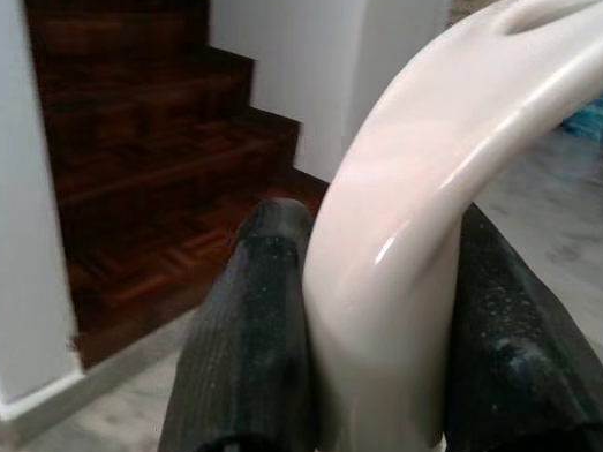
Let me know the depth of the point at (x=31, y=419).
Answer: 35.4in
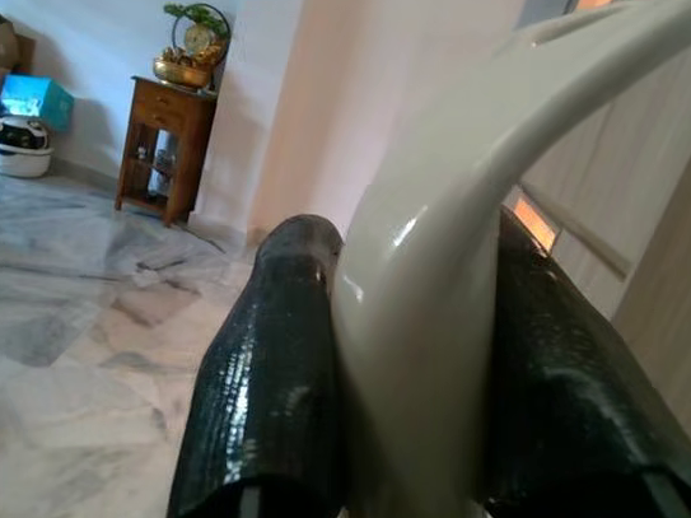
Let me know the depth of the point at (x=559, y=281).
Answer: 2.6in
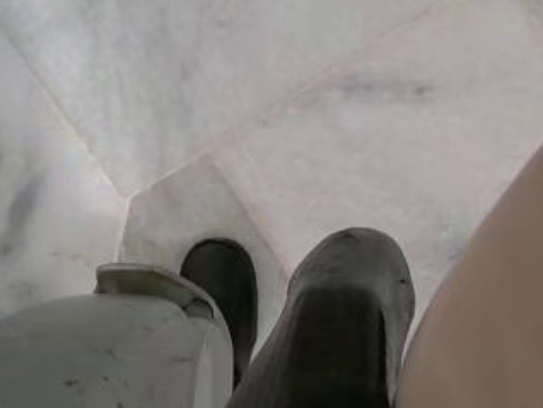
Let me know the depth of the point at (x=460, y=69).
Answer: 25.1in
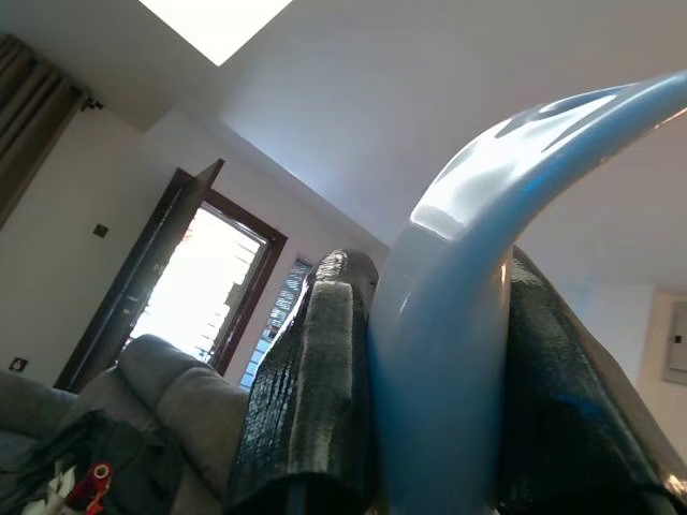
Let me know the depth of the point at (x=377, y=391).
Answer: 2.5in
